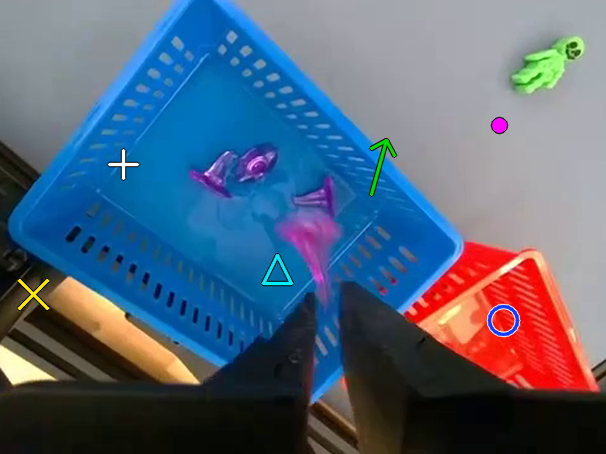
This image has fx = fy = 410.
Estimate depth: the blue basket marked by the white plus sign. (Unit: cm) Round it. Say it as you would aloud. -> nineteen centimetres
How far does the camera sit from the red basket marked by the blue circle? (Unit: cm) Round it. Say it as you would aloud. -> twenty-seven centimetres
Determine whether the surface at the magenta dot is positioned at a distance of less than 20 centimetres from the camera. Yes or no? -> no
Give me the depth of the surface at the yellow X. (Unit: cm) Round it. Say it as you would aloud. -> seventeen centimetres
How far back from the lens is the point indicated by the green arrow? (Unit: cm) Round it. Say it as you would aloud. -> twenty-three centimetres
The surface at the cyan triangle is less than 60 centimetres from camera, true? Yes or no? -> yes
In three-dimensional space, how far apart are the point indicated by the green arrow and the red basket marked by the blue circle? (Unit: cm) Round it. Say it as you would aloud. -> fifteen centimetres
